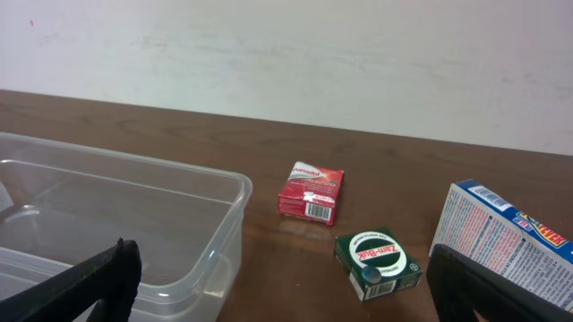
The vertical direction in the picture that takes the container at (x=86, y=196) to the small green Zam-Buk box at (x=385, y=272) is down.
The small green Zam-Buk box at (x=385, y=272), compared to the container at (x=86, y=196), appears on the right side in the image.
